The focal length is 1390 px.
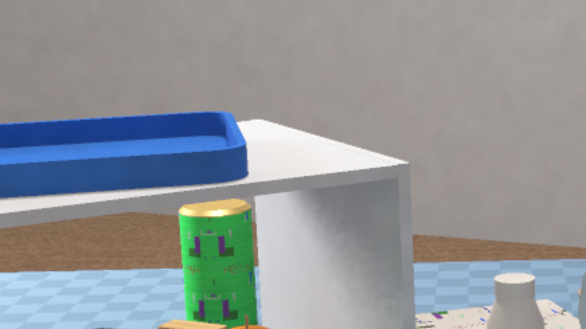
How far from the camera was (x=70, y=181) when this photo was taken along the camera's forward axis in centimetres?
88.7

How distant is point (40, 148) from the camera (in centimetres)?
106.7

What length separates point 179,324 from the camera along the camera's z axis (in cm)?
123.3

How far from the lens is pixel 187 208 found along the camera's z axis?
127.7cm

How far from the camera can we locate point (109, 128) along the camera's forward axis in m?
1.083
